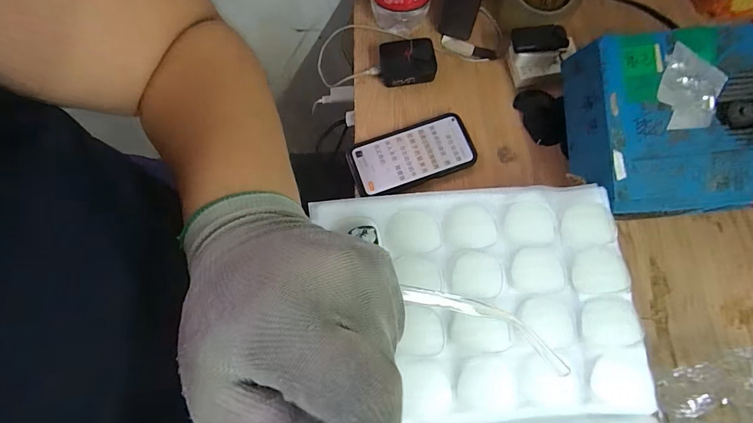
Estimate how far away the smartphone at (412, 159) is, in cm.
49.5
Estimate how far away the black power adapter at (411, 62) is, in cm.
52.9
